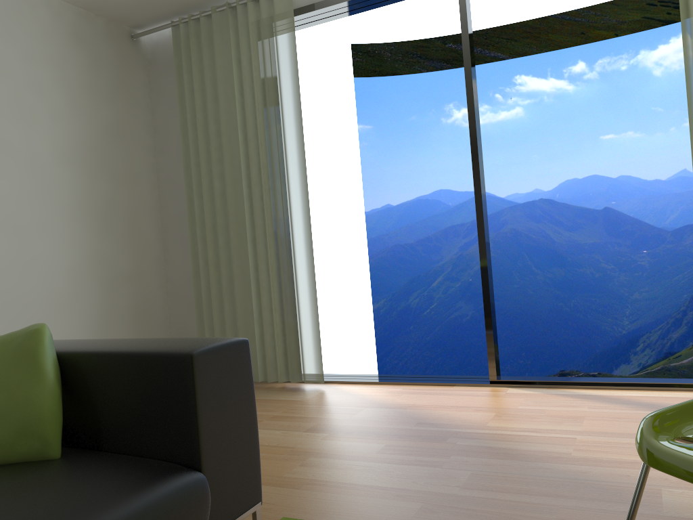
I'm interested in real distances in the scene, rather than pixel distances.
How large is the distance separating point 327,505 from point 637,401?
175 cm

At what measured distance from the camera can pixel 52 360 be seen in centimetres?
160

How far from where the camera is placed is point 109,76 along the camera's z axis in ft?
13.8

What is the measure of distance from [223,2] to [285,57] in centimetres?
70

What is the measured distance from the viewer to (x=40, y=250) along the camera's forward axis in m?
3.64

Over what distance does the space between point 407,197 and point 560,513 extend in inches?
319

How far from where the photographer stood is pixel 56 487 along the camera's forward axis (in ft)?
4.34

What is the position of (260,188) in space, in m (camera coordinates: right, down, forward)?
(-0.58, -0.48, 4.02)

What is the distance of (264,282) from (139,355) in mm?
2464

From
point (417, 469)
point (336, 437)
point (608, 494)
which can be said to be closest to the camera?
point (608, 494)

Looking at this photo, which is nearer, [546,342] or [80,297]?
[80,297]

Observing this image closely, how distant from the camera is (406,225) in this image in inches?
382

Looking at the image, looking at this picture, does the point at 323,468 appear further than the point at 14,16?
No

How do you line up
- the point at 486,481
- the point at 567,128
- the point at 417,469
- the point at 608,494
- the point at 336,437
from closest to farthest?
the point at 608,494
the point at 486,481
the point at 417,469
the point at 336,437
the point at 567,128

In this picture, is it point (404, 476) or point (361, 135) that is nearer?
point (404, 476)

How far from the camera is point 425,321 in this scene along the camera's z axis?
972cm

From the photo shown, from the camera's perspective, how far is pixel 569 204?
9.09 m

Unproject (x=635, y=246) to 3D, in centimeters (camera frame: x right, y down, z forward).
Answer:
(419, -20, 872)

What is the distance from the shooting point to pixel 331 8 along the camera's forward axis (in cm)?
388

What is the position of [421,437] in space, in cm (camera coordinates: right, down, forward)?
(33, 78, 264)

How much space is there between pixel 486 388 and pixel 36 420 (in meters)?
2.53

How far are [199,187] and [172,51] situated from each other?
3.56 ft

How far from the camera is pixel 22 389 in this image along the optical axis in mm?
1520
